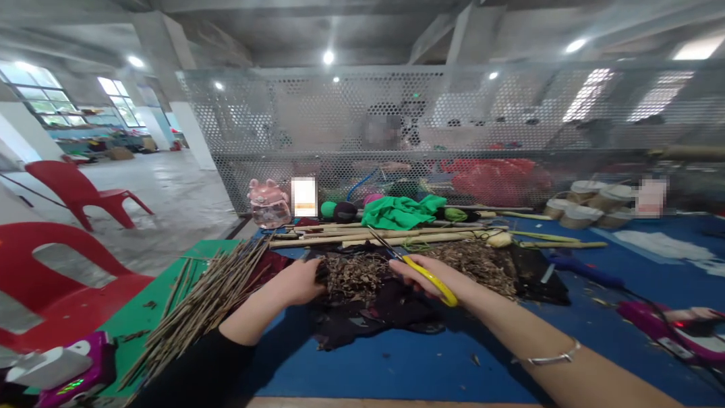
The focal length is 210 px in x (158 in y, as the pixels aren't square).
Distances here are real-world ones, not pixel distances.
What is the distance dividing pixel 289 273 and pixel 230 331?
0.106 metres

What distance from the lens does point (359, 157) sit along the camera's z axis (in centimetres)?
121.3

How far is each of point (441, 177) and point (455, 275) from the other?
907mm

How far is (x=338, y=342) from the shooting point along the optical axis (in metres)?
0.287

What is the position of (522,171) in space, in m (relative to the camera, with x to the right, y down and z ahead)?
(0.555, -0.150, 0.835)

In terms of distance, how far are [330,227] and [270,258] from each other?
0.617 feet

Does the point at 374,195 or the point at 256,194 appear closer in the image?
the point at 256,194

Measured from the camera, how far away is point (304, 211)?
0.654 m

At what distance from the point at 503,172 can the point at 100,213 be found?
4266mm

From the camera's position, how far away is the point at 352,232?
0.547m

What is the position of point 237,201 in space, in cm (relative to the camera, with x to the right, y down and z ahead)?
(-43.3, -1.2, 68.7)

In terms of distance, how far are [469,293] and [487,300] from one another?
2.0cm

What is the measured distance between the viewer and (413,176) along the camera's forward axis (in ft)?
3.573

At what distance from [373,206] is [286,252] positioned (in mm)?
285

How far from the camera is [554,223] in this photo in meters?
0.726

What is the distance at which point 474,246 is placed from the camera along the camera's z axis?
515mm

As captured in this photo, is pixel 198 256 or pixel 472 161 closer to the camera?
pixel 198 256

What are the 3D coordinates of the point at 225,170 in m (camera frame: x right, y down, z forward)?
(-0.434, -0.142, 0.635)

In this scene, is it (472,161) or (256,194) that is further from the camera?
(472,161)

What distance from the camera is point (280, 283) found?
0.815 feet

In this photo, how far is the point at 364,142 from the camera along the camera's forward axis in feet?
4.216
